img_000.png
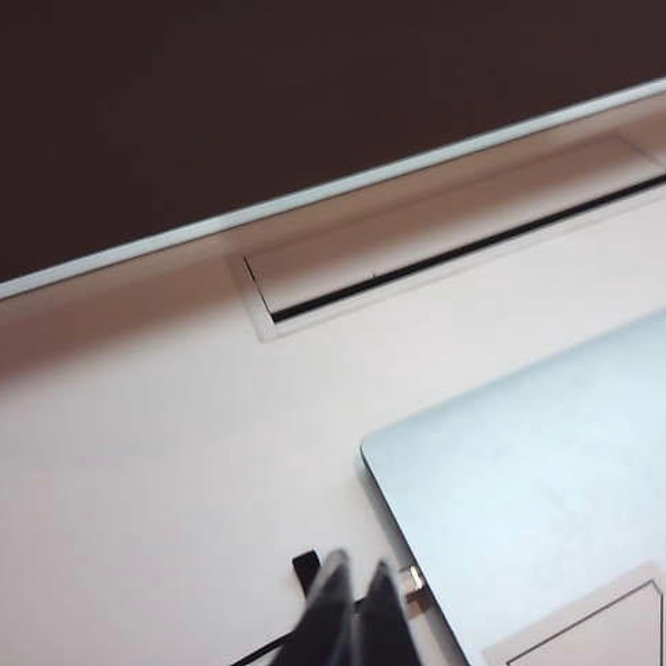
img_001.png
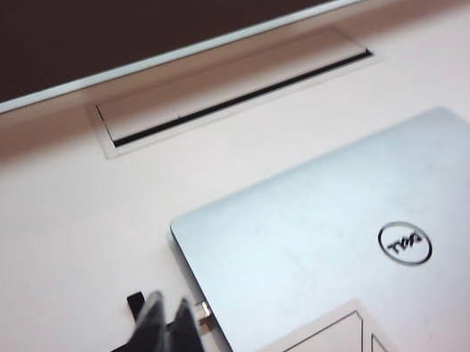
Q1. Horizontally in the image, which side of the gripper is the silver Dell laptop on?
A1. right

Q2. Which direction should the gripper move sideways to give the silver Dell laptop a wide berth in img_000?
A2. left

